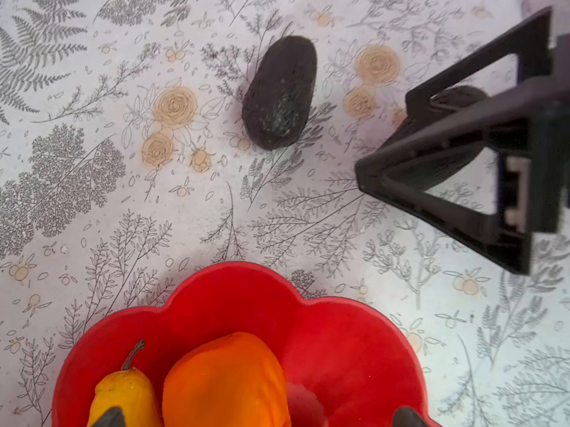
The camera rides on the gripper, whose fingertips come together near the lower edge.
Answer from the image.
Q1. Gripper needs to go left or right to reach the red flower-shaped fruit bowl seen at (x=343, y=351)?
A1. right

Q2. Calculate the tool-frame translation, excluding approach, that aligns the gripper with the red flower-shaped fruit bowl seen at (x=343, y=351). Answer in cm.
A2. 5.0 to the right and 7.8 down

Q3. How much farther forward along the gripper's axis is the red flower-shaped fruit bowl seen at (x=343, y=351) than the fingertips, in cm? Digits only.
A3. 9.9

